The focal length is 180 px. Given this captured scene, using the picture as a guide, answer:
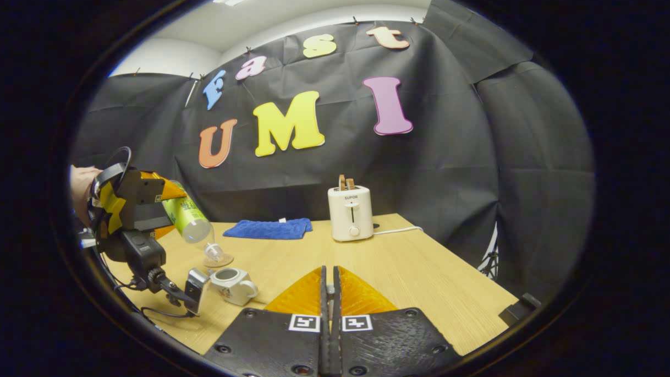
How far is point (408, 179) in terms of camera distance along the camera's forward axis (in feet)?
2.143

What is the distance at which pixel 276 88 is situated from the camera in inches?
29.73

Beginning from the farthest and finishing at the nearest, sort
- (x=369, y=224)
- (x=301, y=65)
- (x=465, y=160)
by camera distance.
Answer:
(x=301, y=65) → (x=465, y=160) → (x=369, y=224)

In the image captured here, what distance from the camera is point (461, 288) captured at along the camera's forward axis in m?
0.175

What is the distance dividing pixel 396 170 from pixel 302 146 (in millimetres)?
415

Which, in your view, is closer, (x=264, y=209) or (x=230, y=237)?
(x=230, y=237)

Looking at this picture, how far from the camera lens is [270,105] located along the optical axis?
2.500 ft

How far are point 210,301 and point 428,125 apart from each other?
869 millimetres

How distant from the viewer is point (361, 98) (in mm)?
646

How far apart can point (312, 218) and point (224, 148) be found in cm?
66.9

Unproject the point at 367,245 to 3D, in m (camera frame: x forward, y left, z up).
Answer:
(0.443, -0.087, -0.173)

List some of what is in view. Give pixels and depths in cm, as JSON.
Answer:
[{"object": "teapot", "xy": [232, 285], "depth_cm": 18.0}, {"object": "blue folded cloth", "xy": [268, 228], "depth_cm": 62.8}]

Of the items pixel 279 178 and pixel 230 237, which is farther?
pixel 279 178

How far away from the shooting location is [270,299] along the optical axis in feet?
0.721

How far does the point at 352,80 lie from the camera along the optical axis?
661 millimetres

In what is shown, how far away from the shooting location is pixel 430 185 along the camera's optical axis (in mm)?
619

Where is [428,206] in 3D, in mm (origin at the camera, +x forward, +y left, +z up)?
(635, -379, -80)

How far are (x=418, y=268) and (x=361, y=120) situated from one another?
61.7 cm
